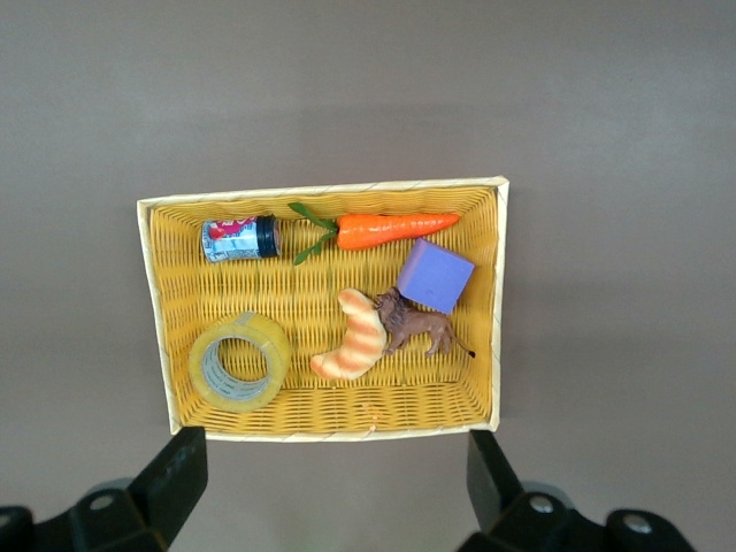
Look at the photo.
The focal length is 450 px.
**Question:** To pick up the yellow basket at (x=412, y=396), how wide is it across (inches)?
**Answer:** 15 inches.

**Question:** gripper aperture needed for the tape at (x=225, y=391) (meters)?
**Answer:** 0.12 meters.

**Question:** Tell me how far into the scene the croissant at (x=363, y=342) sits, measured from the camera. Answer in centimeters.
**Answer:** 52 centimeters.

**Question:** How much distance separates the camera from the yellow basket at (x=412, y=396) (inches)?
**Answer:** 22 inches.

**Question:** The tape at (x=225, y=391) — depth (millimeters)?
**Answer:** 531 millimeters.

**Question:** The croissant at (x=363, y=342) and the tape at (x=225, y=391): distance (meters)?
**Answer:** 0.18 meters.

